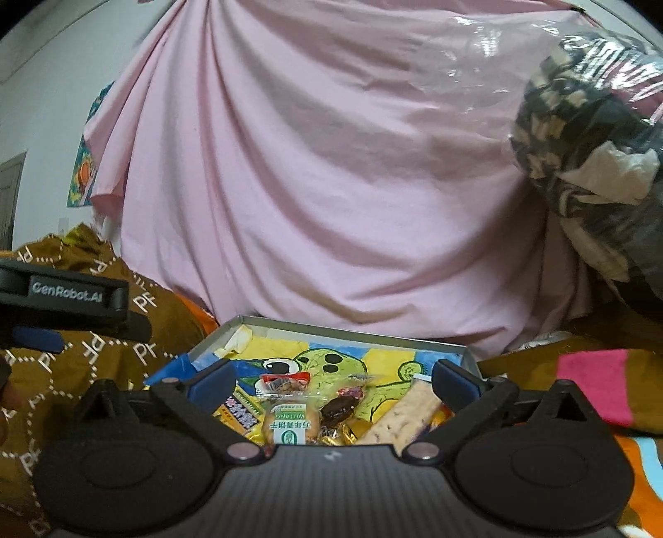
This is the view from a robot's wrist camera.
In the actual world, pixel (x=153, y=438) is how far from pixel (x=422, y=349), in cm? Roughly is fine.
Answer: Looks like 41 cm.
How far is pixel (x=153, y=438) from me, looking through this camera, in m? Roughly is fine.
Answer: Around 0.05 m.
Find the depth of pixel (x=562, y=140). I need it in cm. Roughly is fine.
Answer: I'd say 23 cm.
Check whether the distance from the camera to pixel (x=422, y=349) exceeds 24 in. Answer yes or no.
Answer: No
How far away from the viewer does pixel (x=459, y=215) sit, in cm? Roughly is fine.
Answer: Its depth is about 44 cm.
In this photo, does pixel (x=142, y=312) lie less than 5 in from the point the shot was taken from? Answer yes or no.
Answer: No
